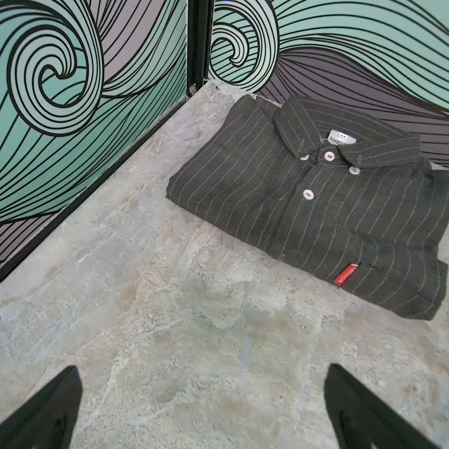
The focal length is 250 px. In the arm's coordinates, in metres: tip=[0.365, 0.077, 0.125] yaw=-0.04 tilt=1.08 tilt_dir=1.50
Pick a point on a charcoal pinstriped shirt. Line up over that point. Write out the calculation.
Charcoal pinstriped shirt: pixel (315, 210)
Spot straight below the gripper: (189, 398)
Gap right in the image ≈ 0.122 m
Gap up in the image ≈ 0.146 m
Image right, in the arm's axes = (cos(yaw), sin(yaw)) = (cos(-0.04), sin(-0.04)) = (0.999, -0.040)
Image up, in the arm's axes = (-sin(yaw), cos(yaw)) = (0.040, 0.999)
Move = gap right × image right + gap up × image up = 0.122 × (0.999, -0.040) + 0.146 × (0.040, 0.999) = (0.128, 0.141) m
Goal = tip + move = (0.365, 0.077) + (0.128, 0.141) = (0.493, 0.218) m
Distance to move = √(0.128² + 0.141²) = 0.190 m
Lined up already (within 0.02 m)? 0.190 ≥ 0.02, so no
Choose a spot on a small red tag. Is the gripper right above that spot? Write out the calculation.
Small red tag: pixel (346, 275)
Spot straight below the gripper: (189, 398)
Gap right in the image ≈ 0.138 m
Gap up in the image ≈ 0.086 m
Image right, in the arm's axes = (cos(yaw), sin(yaw)) = (cos(-0.04), sin(-0.04)) = (0.999, -0.040)
Image up, in the arm's axes = (-sin(yaw), cos(yaw)) = (0.040, 0.999)
Move = gap right × image right + gap up × image up = 0.138 × (0.999, -0.040) + 0.086 × (0.040, 0.999) = (0.141, 0.080) m
Goal = tip + move = (0.365, 0.077) + (0.141, 0.080) = (0.506, 0.157) m
Distance to move = √(0.141² + 0.080²) = 0.162 m
Lined up (within 0.02 m)? 0.162 ≥ 0.02, so no
